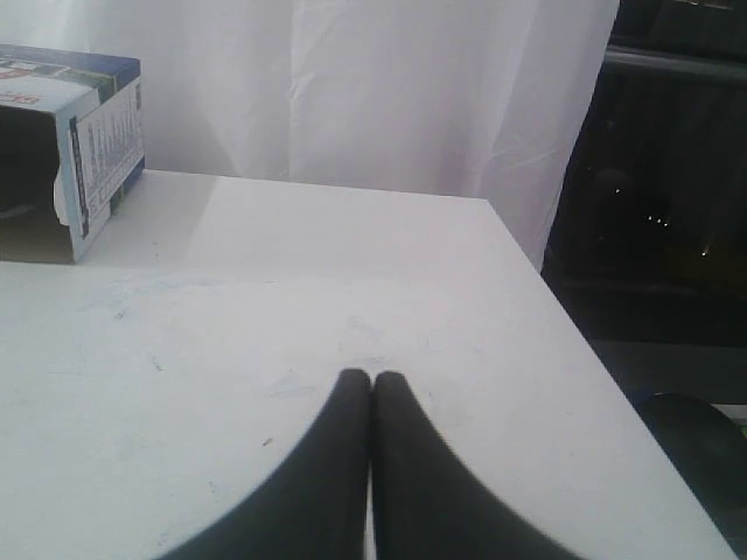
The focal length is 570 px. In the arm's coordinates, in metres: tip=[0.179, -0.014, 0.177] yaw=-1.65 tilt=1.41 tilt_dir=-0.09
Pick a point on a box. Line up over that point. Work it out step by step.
Box: at (71, 105)
Spot straight below the gripper: below the picture
Offset right in the picture: about -0.232 m
Offset up in the picture: about 0.376 m
Picture right, in the arm's axes = (cos(yaw), sin(yaw)) = (cos(-1.65), sin(-1.65)) = (-0.079, -0.997)
Picture up, in the arm's axes = (-sin(yaw), cos(yaw)) = (0.997, -0.079)
Move = offset right * picture right + offset up * picture up = -0.232 * (-0.079, -0.997) + 0.376 * (0.997, -0.079) = (0.393, 0.202) m
Target = tip + move = (0.179, -0.014) + (0.393, 0.202) = (0.572, 0.188) m
Length of the move = sqrt(0.393^2 + 0.202^2) = 0.442 m
Lined up before moving (within 0.02 m)? 0.442 >= 0.02, so no
